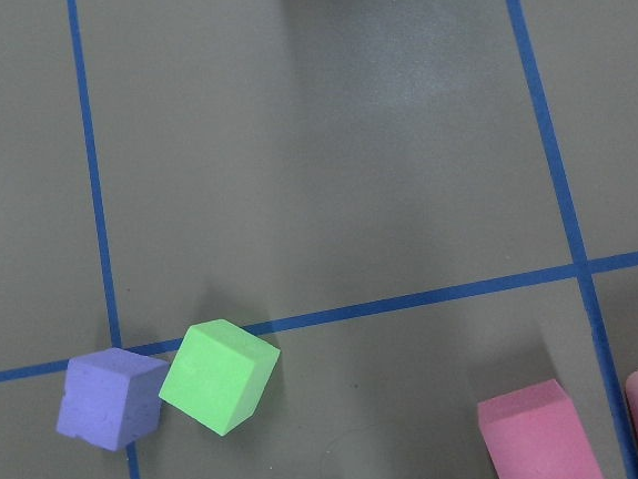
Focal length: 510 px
Which lies at a shorter distance from the camera: the point at x=277, y=264 or the point at x=14, y=221?

the point at x=277, y=264

Work out how far the point at x=371, y=425 is from the point at x=498, y=213. Round it.

about 20 cm

Depth check: is the point at x=151, y=442 in front of the point at x=587, y=307 from the camera's point of view? Write 1 for yes and 0 for no.

0

I'm checking: the point at x=498, y=213 further than 100 cm from the camera? Write 1 for yes and 0 for no.

0

Depth to the point at x=371, y=425, please. Round it.

about 41 cm

Less than 60 cm from the camera: is that where the point at x=422, y=87 is? Write 1 for yes and 0 for no.

1

